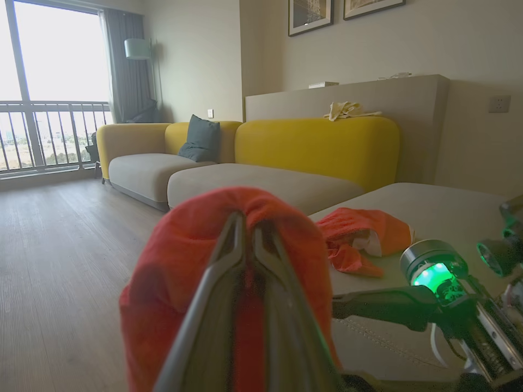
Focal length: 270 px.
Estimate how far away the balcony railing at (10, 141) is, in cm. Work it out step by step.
Physical size ≈ 73.4 cm
Edges: (10, 101), (11, 174)
Size in pixels = √((11 − 10)² + (174 − 101)²) = 73 px
Distance from the camera = focal length × physical size / size in pixels = 270 × 73.4 / 73 = 271.5 cm
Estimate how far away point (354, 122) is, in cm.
130.4
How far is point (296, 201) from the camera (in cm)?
102.1
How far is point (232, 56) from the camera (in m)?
2.20
